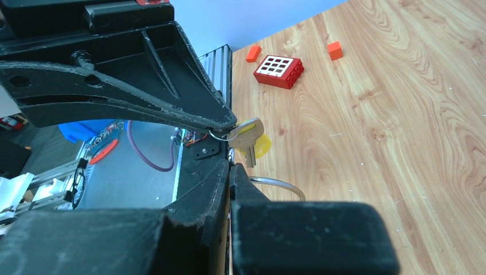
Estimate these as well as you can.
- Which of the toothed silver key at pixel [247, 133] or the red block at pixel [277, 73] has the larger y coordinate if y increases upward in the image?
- The red block.
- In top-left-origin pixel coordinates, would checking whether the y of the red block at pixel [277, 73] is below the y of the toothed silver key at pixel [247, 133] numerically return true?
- Yes.
